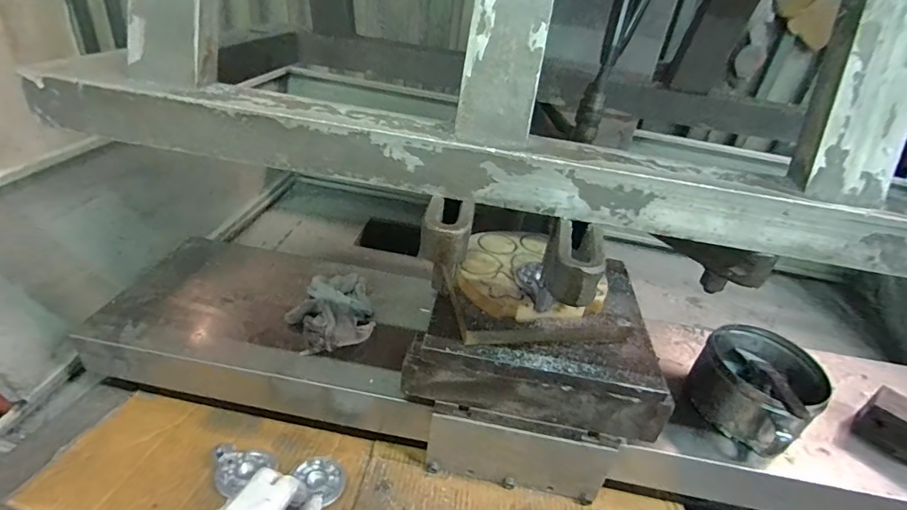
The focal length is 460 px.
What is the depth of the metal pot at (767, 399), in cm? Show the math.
Opposite edges: (705, 341), (823, 411)
True size ≈ 17.7 cm
Size in the image = √((823 - 705)² + (411 - 341)²) = 137 px
Distance from the camera = focal length · true size / size in the image = 460 · 17.7 / 137 = 59.4 cm
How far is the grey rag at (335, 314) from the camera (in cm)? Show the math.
Opposite edges: (286, 323), (370, 300)
True size ≈ 12.0 cm
Size in the image = √((370 - 286)² + (323 - 300)²) = 87 px
Distance from the camera = focal length · true size / size in the image = 460 · 12.0 / 87 = 63.4 cm
